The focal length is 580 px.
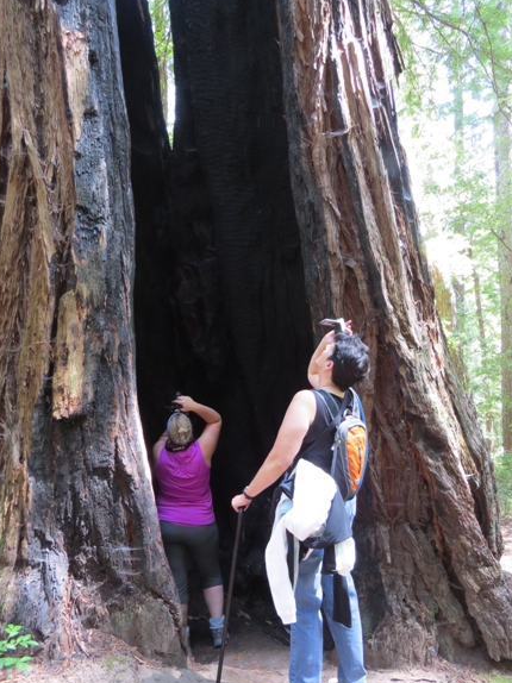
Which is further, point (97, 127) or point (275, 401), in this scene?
point (275, 401)

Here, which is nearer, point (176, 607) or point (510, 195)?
point (176, 607)

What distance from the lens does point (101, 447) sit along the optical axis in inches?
127

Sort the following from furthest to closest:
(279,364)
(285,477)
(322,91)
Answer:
(279,364), (322,91), (285,477)

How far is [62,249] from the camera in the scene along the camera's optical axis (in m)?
3.23

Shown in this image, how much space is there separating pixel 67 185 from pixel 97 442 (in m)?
1.44

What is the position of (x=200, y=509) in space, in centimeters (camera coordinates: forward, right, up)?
(408, -39, -119)

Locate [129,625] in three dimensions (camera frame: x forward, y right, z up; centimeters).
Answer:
(317, -70, -156)

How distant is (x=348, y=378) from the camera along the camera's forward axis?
113 inches

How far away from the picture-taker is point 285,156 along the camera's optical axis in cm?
485

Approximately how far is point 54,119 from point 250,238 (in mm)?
2057

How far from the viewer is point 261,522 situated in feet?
16.7

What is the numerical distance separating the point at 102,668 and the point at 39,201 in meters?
2.51

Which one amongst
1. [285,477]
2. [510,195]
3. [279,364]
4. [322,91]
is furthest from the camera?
[510,195]

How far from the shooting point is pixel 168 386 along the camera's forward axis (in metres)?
5.18

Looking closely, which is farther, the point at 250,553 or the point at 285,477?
the point at 250,553

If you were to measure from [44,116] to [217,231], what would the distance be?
6.48 ft

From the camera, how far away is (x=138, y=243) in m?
5.13

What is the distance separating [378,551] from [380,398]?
971mm

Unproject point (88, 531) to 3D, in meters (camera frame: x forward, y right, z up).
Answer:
(3.18, -0.92, -1.05)

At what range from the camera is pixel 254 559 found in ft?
16.3

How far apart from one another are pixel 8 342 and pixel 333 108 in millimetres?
2438

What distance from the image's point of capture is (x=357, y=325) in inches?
146
